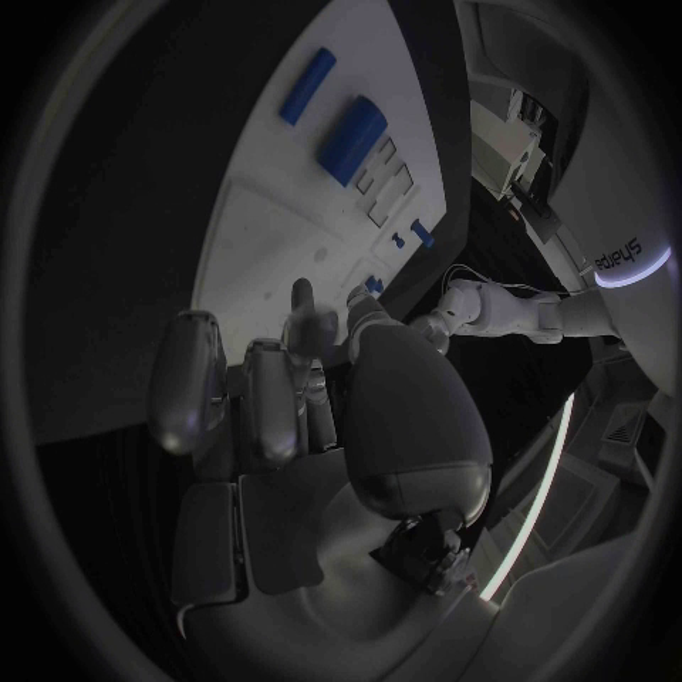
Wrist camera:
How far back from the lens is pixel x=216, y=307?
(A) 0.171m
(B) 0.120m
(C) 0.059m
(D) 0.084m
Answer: (A)
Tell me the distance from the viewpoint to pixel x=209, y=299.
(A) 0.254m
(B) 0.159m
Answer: (B)
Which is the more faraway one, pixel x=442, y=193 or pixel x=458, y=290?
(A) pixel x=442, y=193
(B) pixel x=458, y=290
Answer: (B)
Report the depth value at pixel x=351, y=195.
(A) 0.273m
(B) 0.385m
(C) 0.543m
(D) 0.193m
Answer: (D)
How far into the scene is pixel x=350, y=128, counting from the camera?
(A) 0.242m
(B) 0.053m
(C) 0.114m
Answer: (C)
